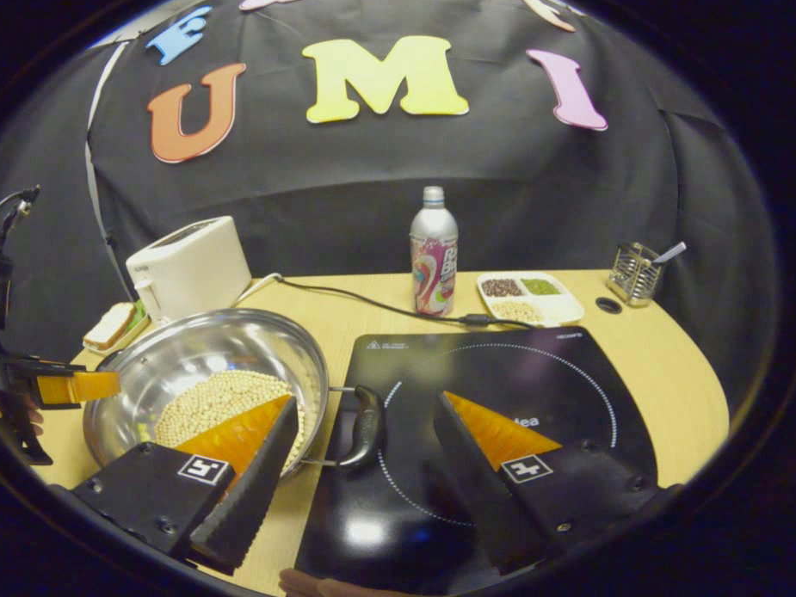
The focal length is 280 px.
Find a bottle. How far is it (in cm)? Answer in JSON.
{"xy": [435, 232], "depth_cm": 33.0}
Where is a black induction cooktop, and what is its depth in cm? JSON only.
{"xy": [546, 396], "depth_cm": 18.1}
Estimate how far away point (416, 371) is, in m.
0.239
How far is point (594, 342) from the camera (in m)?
0.220
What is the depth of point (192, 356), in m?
0.294
